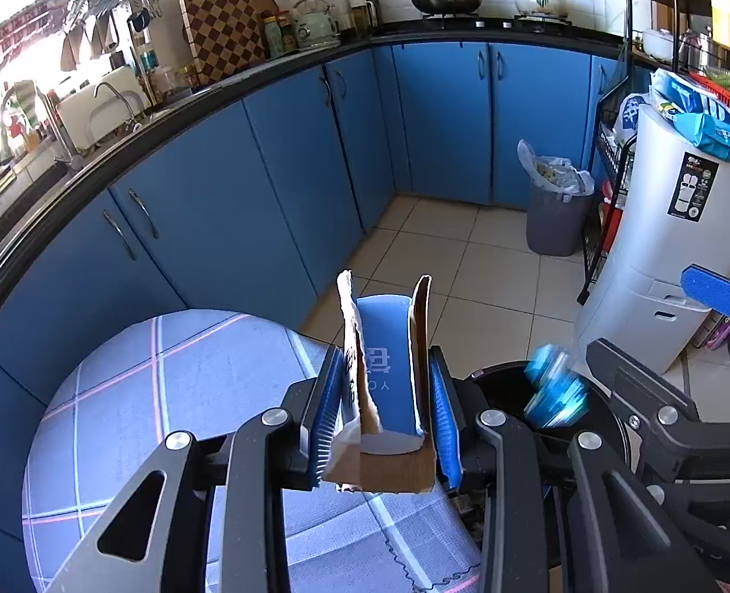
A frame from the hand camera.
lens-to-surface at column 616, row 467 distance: 4.9 cm
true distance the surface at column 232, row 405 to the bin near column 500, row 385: 27.6 cm
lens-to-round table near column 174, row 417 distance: 26.2 cm
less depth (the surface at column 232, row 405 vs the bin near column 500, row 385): The surface at column 232, row 405
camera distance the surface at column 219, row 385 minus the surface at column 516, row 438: 21.3 cm
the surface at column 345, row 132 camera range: 101.4 cm
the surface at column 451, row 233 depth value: 129.0 cm
